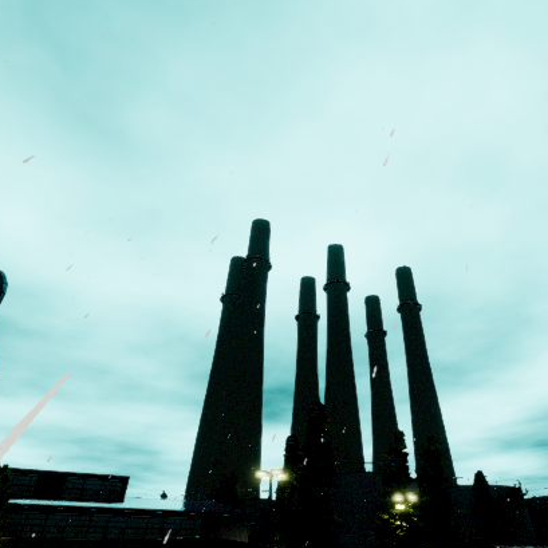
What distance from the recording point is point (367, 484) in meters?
49.9

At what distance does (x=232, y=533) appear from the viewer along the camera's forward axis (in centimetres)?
3594

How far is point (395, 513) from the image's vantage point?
43.3 meters

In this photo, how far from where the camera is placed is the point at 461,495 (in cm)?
5793

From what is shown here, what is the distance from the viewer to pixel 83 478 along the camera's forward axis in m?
37.4

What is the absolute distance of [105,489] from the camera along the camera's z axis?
37.5 meters

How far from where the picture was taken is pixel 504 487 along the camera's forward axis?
5805 cm

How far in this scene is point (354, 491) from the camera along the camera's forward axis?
49.6 meters

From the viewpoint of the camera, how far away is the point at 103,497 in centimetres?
3721
